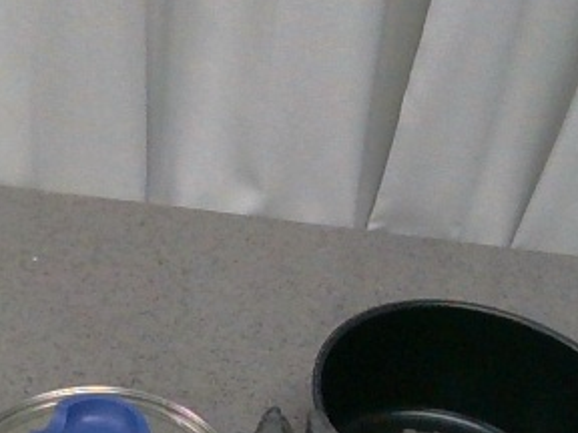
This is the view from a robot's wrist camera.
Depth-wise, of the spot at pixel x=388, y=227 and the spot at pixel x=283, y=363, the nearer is the spot at pixel x=283, y=363.
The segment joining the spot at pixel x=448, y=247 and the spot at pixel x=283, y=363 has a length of 22.6 cm.
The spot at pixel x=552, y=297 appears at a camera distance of 65.4 cm.
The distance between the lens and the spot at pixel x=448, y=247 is 70.1 cm.
